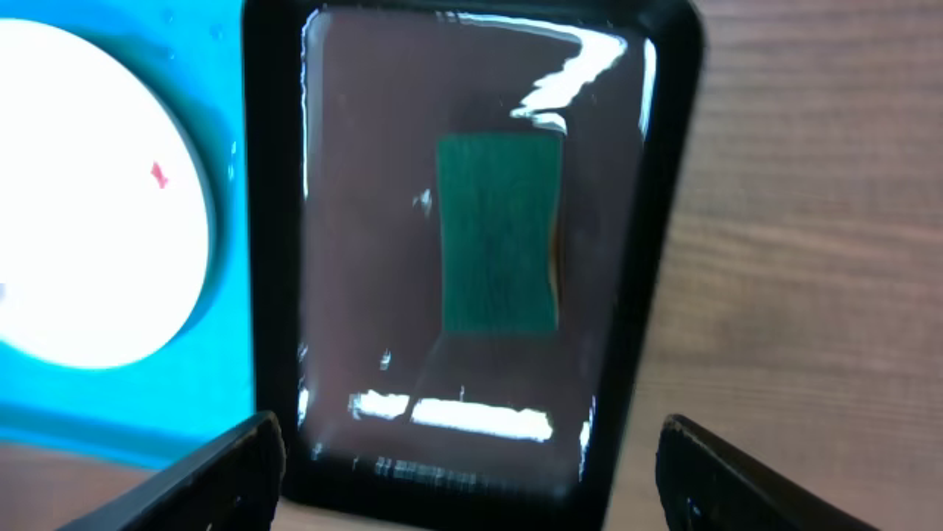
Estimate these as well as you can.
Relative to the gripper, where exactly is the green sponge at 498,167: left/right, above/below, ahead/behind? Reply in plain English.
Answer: Should be 1.3 centimetres to the right, 2.2 centimetres up and 13.6 centimetres forward.
